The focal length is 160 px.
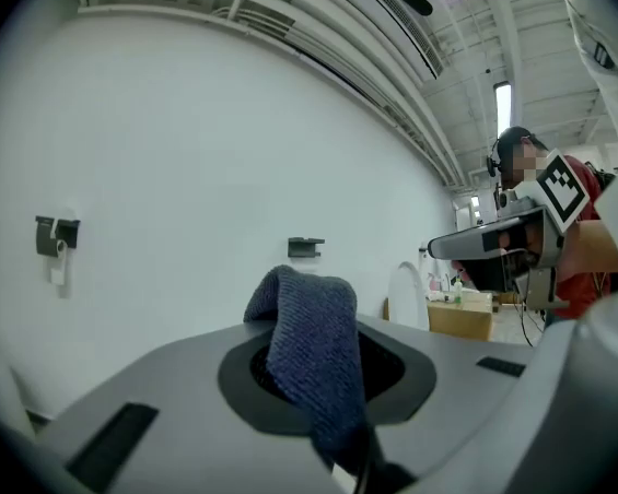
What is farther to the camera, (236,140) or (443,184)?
(443,184)

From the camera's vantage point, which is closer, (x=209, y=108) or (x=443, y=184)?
(x=209, y=108)

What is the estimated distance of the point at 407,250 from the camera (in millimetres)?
1606

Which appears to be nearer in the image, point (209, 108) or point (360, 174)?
point (209, 108)

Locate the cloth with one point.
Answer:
[315, 351]

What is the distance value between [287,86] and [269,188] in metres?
0.790

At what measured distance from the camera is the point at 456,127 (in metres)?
1.575

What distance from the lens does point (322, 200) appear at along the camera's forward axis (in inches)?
38.43

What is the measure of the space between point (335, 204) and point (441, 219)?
9.391ft

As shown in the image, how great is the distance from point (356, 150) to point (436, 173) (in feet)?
9.758

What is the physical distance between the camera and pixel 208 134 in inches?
23.96

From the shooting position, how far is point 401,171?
1677 millimetres

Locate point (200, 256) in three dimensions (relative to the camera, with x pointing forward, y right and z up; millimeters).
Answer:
(616, -439, -43)

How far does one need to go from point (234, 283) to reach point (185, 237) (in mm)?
277

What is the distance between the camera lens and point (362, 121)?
4.233 feet

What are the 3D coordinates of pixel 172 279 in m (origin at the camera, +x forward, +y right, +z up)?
(0.550, -0.533, -0.133)

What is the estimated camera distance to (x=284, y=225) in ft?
2.748

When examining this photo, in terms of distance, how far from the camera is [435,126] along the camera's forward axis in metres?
1.369
